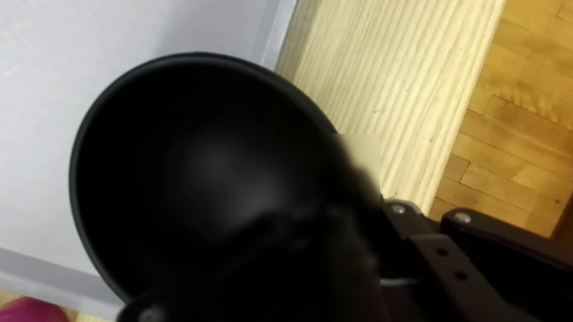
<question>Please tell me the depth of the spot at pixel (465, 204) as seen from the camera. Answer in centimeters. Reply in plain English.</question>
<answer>Maybe 105.0 cm.</answer>
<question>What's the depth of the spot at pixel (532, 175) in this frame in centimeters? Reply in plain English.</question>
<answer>Estimated at 104.6 cm.</answer>
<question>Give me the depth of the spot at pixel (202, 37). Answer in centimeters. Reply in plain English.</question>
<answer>Somewhere near 25.8 cm.</answer>
